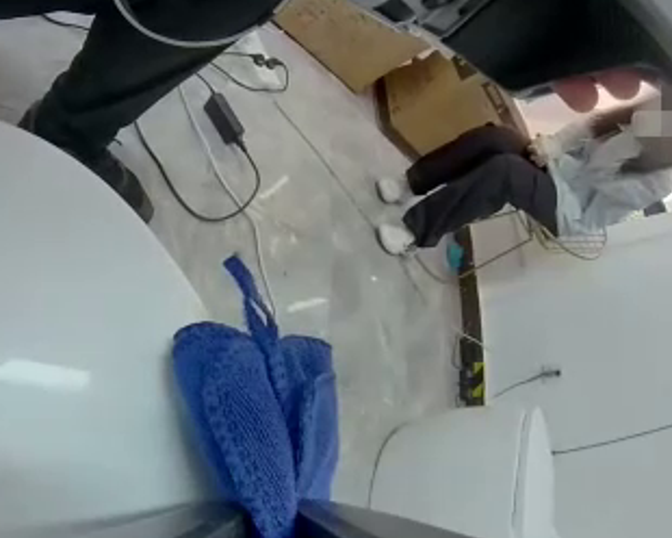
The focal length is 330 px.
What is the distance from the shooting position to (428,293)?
54.29 inches

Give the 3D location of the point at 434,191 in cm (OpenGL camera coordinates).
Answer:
(33.8, 26.6, -113.8)

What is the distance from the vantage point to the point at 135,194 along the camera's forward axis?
49.0cm

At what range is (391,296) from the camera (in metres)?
1.136

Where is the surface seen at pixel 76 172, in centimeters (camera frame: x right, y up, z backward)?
(-9.7, 4.2, -10.2)

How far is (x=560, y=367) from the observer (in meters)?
1.277

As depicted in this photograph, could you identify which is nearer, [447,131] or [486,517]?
[486,517]

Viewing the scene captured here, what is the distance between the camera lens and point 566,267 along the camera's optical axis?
56.33 inches

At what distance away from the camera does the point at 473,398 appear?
55.38 inches

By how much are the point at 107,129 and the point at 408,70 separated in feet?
4.775

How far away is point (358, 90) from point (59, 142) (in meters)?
1.241

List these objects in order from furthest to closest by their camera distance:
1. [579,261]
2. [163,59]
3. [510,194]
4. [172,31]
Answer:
[579,261] > [510,194] > [163,59] > [172,31]

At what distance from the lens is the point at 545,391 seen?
1.271m

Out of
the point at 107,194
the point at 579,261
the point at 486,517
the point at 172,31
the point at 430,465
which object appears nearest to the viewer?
the point at 107,194

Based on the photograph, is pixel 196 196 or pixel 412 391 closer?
pixel 196 196

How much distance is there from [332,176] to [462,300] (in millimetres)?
989

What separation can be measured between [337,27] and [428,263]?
1.000 m

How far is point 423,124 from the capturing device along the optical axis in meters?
1.427

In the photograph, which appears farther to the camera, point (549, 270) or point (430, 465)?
point (549, 270)

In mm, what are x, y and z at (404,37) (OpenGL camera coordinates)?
(273, 860, -1145)

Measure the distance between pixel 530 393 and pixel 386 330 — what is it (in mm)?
806

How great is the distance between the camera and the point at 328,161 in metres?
1.059

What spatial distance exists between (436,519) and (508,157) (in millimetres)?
1039
